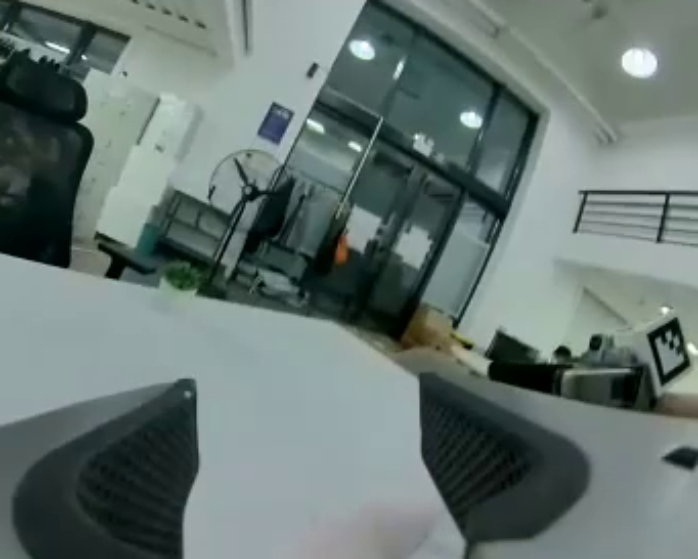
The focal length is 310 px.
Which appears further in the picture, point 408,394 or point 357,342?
point 357,342

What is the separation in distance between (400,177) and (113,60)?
425.3cm

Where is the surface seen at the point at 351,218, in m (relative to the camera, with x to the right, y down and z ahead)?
(0.035, -0.811, 4.038)

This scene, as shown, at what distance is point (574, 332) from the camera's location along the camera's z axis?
18.022ft

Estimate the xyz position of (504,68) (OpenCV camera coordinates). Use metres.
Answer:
(2.504, -3.128, 3.904)

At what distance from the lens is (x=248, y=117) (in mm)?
3133

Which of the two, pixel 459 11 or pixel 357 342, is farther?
pixel 459 11

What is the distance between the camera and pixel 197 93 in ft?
9.426

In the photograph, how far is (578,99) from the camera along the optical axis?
403.0 centimetres

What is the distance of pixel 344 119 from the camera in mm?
3709

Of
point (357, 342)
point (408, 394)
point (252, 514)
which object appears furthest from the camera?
point (357, 342)

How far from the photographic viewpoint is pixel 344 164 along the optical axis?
3854 mm

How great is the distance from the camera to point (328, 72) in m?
3.304

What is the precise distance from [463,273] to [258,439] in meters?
4.959

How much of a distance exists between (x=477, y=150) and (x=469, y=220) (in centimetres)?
110.6

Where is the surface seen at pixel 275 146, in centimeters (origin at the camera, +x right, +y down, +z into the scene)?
(-84.6, -155.7, 331.3)

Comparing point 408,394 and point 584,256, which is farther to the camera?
point 584,256

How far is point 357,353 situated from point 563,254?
18.508 feet

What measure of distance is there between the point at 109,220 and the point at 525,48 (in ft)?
19.435

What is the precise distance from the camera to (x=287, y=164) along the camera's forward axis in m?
3.595

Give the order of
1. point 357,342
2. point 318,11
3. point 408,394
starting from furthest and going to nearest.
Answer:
point 318,11 > point 357,342 > point 408,394

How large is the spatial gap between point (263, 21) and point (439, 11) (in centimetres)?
251.6

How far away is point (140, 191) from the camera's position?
8.441ft
